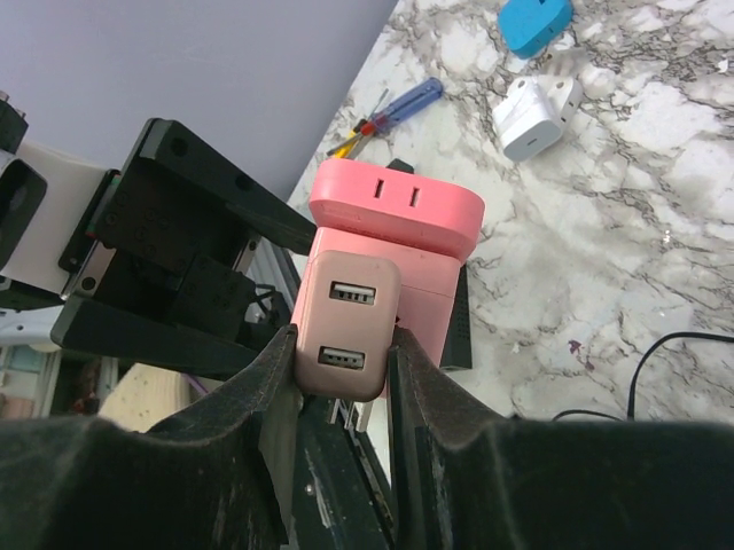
(1) Depth to point 46,252, please. [cm] No need to be exact. Spell it out.
Solution: Nineteen centimetres.
(2) What's the depth to point 195,299 (cm)? No need to be exact. Spell it out.
Solution: Twenty-three centimetres.
(3) What's the depth to point 200,345 (cm)? No need to be exact. Spell it out.
Solution: Twenty centimetres.
(4) distance camera point 48,20
[cm] No need to be exact. Spell it out.
Solution: Fifty-four centimetres.
(5) Please tell me the depth of point 524,351 as seen from the camera. [cm] No need to be exact. Spell it out.
Solution: Thirty-three centimetres.
(6) Range to point 484,322 (cm)? No need to be exact. Spell it out.
Solution: Thirty-seven centimetres.
